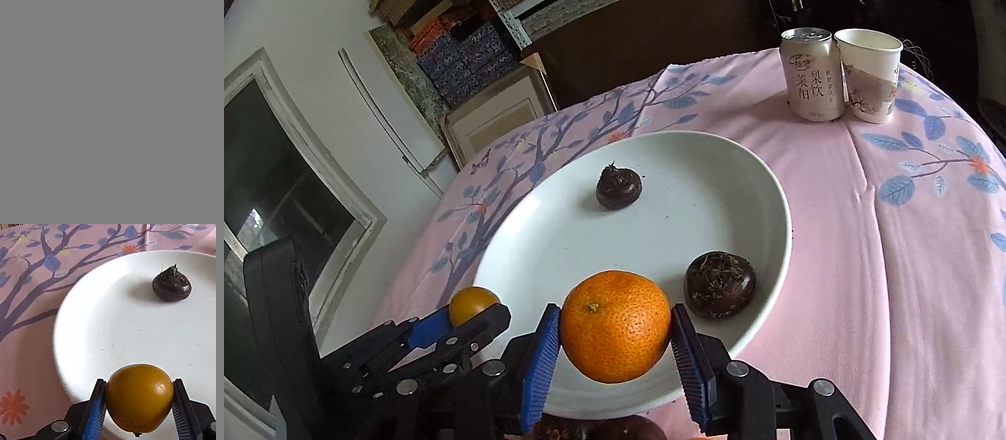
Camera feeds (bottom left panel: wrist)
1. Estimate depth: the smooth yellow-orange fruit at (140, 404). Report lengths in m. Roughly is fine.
0.10 meters
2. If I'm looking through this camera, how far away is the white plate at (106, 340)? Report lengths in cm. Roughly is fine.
20 centimeters
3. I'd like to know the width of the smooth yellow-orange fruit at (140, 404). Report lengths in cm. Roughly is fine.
3 centimeters
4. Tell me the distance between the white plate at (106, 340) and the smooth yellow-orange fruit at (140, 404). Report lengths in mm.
111 millimeters
